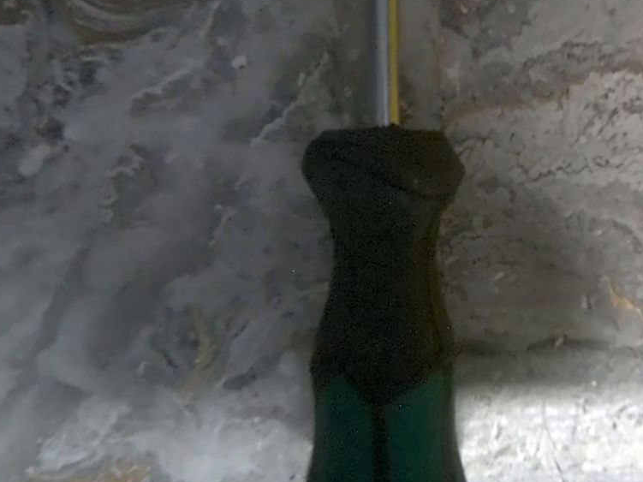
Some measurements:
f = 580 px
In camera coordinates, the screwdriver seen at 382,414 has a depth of 10 centimeters.
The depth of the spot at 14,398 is 15 centimeters.
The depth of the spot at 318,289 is 13 centimeters.
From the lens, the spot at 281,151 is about 12 centimeters away.
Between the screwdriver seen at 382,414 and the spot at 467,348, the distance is 3 centimeters.
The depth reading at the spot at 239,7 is 12 centimeters.
